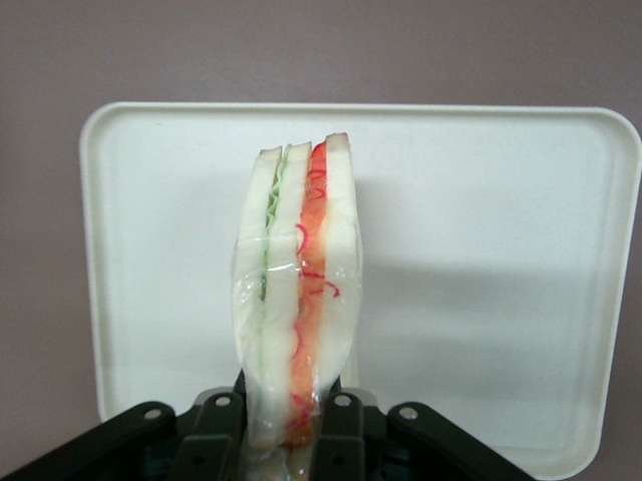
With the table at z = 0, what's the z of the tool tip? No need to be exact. The drop is 13 cm.
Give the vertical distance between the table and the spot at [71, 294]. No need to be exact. It's 0 cm up.
